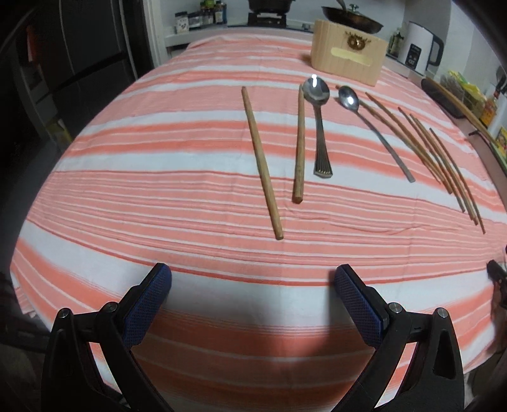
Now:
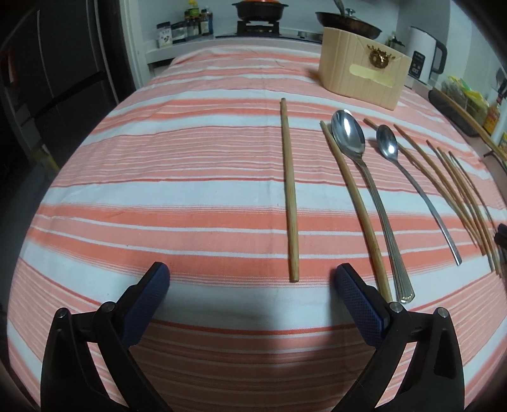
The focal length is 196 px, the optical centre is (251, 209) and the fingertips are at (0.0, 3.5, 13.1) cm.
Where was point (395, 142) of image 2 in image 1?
[355, 97]
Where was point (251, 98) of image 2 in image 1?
[248, 71]
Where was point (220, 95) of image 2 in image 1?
[224, 68]
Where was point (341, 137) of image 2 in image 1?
[307, 89]
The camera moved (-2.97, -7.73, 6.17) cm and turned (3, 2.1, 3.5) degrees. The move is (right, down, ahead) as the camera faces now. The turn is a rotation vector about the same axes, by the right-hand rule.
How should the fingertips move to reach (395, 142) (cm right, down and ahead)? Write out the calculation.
Match in image 1: (355, 97)
Lens distortion: too large to triangulate
Depth ≈ 15.8 cm
Right of the camera ≈ 15.3 cm
Down from the camera ≈ -7.1 cm
Offset = (right, down, depth) − fingertips = (15.3, -7.1, 15.8) − (0.0, 3.5, 13.1) = (15.3, -10.6, 2.7) cm
Between the fingers? no
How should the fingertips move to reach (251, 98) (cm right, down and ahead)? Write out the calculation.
Match in image 1: (248, 71)
Lens distortion: too large to triangulate
Depth ≈ 22.3 cm
Right of the camera ≈ 0.0 cm
Down from the camera ≈ -14.2 cm
Offset = (right, down, depth) − fingertips = (0.0, -14.2, 22.3) − (0.0, 3.5, 13.1) = (0.0, -17.7, 9.2) cm
Between the fingers? no
